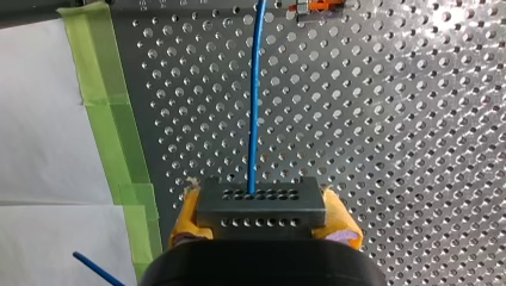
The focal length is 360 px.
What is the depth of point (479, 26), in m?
0.329
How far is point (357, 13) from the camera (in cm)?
33.4
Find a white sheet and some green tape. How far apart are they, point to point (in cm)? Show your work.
White sheet: pixel (41, 155), depth ≈ 41.4 cm
Green tape: pixel (108, 119), depth ≈ 39.1 cm
Gap in the image plane ≈ 9.4 cm
Depth gap = 41.4 − 39.1 = 2.3 cm
Total distance = √(gap in the image plane² + depth gap²) = √(9.4² + 2.3²) = 9.7 cm
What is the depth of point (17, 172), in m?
0.426
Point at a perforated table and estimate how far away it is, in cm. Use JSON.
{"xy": [418, 148], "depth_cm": 37.1}
